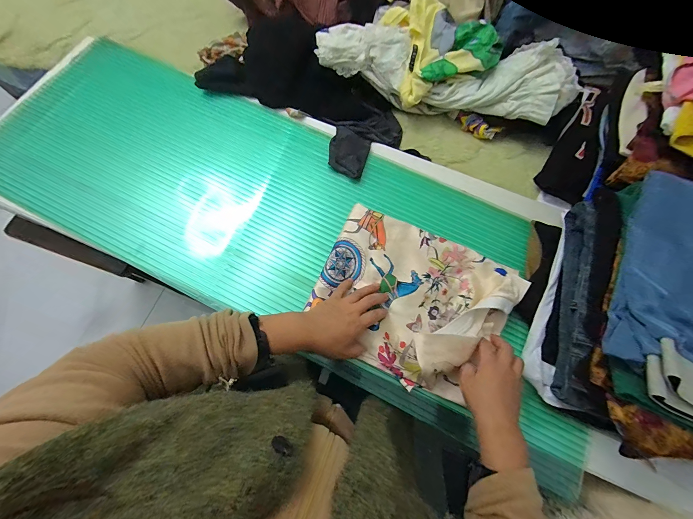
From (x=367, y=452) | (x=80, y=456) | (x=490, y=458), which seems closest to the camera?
(x=80, y=456)

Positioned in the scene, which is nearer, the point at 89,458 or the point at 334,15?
the point at 89,458

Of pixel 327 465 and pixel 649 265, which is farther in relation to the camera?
pixel 649 265

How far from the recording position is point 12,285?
112.5cm

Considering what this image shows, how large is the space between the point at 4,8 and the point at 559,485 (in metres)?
1.558

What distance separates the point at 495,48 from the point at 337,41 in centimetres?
32.9

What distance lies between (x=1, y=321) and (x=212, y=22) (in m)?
1.316

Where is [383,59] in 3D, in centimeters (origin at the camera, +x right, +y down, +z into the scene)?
(7.9, -42.5, 62.5)

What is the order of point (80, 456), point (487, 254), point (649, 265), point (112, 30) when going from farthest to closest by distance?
point (112, 30) > point (487, 254) > point (649, 265) > point (80, 456)

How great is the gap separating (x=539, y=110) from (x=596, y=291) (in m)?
0.376

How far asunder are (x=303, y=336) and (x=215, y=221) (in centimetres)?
48.0

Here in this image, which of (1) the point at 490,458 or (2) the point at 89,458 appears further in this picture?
(1) the point at 490,458

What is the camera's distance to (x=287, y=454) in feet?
0.725

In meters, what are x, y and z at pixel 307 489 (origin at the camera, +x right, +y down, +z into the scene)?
(-0.030, 0.176, 0.226)

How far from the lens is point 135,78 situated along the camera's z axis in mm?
644

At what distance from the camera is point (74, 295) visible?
1.234 meters

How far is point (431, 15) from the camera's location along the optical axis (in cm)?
62.3

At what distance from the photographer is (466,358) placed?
441mm

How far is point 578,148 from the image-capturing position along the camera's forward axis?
0.581m

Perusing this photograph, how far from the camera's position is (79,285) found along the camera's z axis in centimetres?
122.7

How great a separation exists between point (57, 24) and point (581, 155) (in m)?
1.225

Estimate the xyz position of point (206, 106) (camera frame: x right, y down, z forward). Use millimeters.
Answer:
(-311, -341, 657)

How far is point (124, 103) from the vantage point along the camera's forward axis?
64.8 cm
